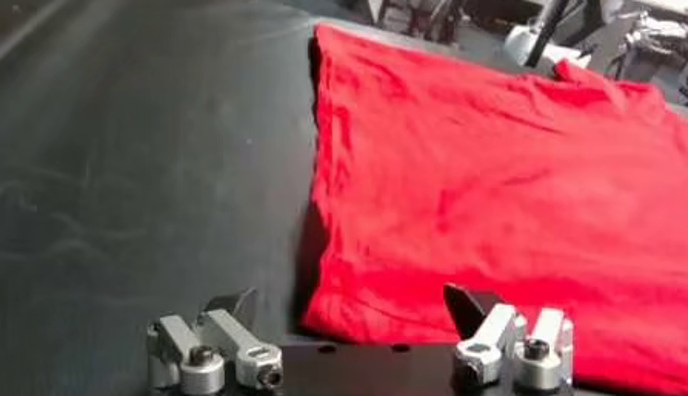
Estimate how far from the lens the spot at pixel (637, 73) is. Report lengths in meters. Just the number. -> 3.375
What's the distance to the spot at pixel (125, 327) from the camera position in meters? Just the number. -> 0.220
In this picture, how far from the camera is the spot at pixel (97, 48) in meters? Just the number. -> 0.397
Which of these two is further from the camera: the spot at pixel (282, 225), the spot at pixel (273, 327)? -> spot at pixel (282, 225)
